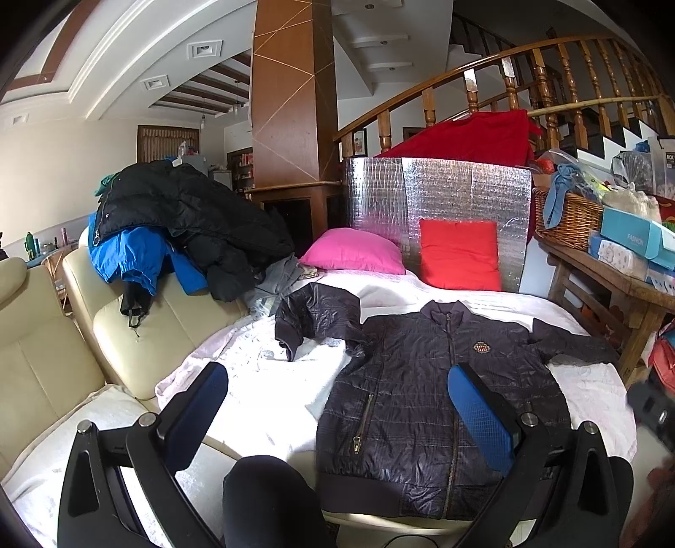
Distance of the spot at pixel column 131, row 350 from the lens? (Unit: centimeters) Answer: 49.7 cm.
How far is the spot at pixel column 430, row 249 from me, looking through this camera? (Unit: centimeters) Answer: 118.5 cm.
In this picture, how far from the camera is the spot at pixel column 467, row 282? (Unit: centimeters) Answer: 104.9 cm.
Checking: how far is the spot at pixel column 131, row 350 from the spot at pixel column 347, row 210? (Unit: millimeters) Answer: 1190 mm.
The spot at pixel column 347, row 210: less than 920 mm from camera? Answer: No.
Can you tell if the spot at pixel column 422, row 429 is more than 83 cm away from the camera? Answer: No.
